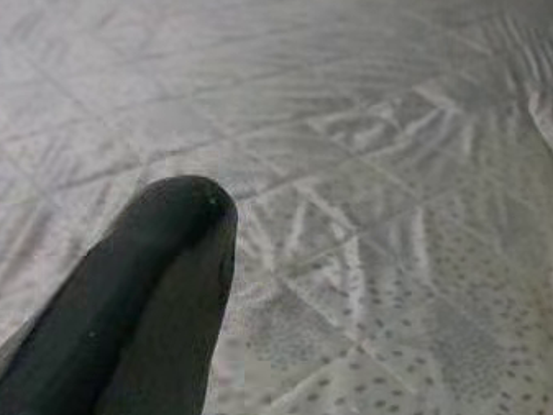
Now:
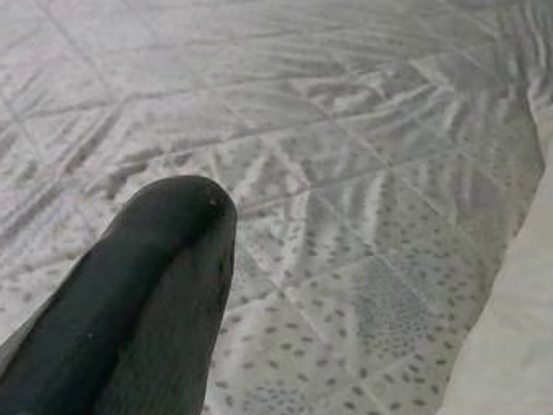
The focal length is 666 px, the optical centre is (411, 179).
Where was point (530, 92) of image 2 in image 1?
[532, 107]
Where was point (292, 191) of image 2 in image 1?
[340, 238]
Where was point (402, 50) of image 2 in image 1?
[403, 75]
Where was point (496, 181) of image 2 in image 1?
[527, 203]
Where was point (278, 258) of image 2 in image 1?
[346, 311]
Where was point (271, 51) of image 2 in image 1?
[279, 91]
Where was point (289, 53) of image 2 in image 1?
[297, 91]
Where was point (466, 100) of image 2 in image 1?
[478, 122]
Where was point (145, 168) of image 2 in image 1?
hidden
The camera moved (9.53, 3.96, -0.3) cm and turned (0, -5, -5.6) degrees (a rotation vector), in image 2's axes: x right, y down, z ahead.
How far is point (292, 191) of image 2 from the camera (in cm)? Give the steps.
In image 1: (340, 238)
Lens distortion: small
Without the rotation = (340, 238) rotated by (0, 5, 5.6) degrees = (393, 233)
Shift in x = 393 - 292 = 101 px
Pixels from centre = 393 - 411 = -18 px
Depth = (focal length × move right - pixels from centre × move ahead) / shift = (666 × 9.53 - (-18) × (-0.3)) / 101 = (6346.98 - 5.4) / 101 = 6341.58 / 101 = 62.8 cm
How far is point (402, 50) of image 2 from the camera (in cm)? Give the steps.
In image 1: (403, 75)
Lens distortion: small
Without the rotation = (403, 75) rotated by (0, 5, 5.6) degrees = (471, 77)
Shift in x = 471 - 402 = 69 px
Pixels from centre = 471 - 411 = 60 px
Depth = (focal length × move right - pixels from centre × move ahead) / shift = (666 × 9.53 - 60 × (-0.3)) / 69 = (6346.98 - (-18)) / 69 = 6364.98 / 69 = 92.2 cm
